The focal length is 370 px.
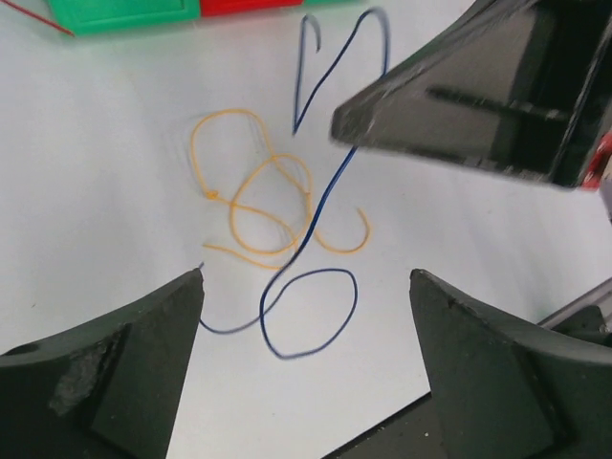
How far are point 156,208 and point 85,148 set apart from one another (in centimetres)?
7.7

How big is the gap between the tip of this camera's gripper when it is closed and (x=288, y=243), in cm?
23.0

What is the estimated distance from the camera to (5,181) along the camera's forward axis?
29.2cm

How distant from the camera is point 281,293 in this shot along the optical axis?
0.366 meters

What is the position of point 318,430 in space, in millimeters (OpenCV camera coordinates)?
(9, 190, 356)

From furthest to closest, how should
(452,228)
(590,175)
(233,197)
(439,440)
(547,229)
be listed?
1. (547,229)
2. (452,228)
3. (439,440)
4. (233,197)
5. (590,175)

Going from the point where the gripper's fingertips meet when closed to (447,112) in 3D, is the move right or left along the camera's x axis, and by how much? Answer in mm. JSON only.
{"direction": "right", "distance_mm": 54}

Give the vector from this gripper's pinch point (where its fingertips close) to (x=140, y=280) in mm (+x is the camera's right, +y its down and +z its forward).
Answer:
(-143, 24, 168)

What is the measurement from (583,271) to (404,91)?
0.584 metres

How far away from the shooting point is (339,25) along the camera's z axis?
46.0cm

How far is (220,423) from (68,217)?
0.216 meters

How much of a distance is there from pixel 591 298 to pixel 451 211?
281mm

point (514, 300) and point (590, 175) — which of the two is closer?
point (590, 175)

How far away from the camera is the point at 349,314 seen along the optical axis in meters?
0.392

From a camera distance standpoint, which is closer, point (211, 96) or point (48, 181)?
point (48, 181)

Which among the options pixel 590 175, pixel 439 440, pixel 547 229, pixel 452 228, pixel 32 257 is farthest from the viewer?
pixel 547 229

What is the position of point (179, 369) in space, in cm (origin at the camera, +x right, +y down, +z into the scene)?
(-4.3, 4.5, 12.2)

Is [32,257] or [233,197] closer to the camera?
[32,257]

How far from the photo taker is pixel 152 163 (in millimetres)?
340

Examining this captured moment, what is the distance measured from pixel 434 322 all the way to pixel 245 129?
1.029 feet

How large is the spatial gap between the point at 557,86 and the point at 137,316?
0.160 metres

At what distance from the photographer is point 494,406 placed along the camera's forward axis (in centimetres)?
8.2

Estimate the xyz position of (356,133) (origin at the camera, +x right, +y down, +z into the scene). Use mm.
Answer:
(18, -37, 140)

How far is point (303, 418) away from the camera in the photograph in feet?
1.155

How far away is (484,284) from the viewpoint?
1.561 ft

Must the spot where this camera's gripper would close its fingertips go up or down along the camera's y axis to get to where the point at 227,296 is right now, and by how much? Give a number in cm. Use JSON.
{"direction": "down", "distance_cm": 4.2}

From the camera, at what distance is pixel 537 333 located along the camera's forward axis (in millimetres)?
84
